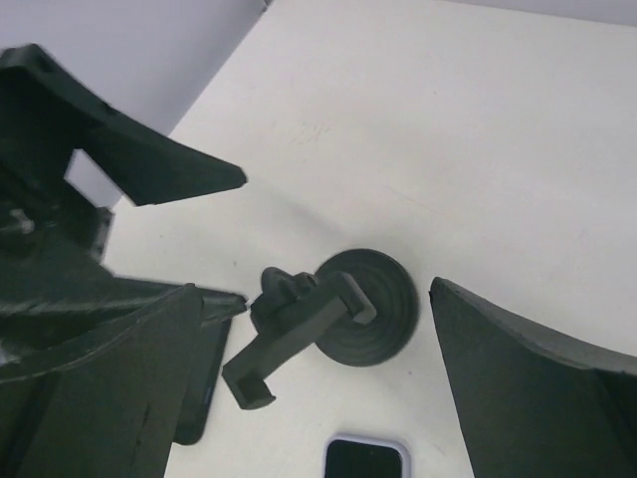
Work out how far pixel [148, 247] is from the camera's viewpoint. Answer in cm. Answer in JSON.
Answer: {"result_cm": 56.8}
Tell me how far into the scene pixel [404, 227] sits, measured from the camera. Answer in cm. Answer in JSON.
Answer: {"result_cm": 40.4}
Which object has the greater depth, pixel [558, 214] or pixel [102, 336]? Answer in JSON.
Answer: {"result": "pixel [558, 214]"}
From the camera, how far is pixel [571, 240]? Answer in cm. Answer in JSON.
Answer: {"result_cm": 33.1}
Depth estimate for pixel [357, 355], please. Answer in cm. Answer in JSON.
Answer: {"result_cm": 36.5}
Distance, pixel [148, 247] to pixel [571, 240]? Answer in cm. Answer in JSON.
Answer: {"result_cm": 52.4}
